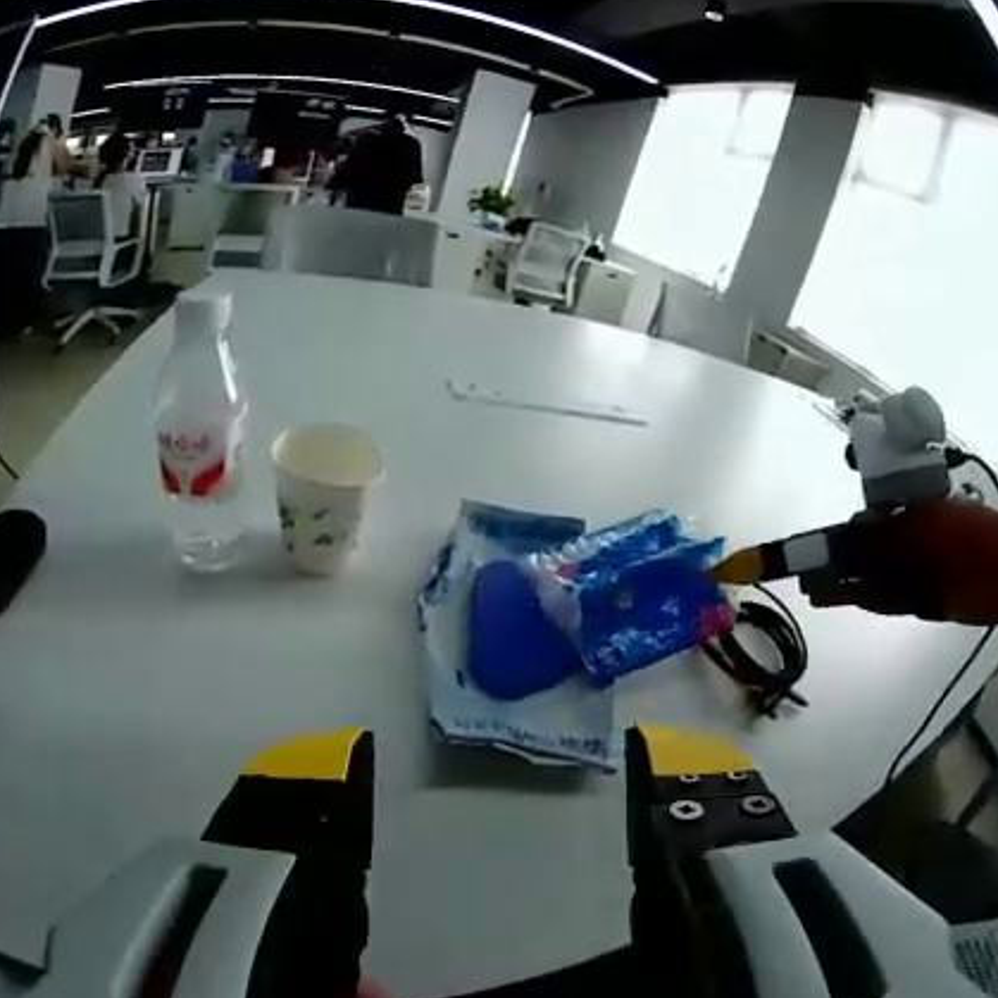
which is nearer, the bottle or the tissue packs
The bottle.

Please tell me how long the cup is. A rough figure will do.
Around 10 cm.

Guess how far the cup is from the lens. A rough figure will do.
Around 27 cm.

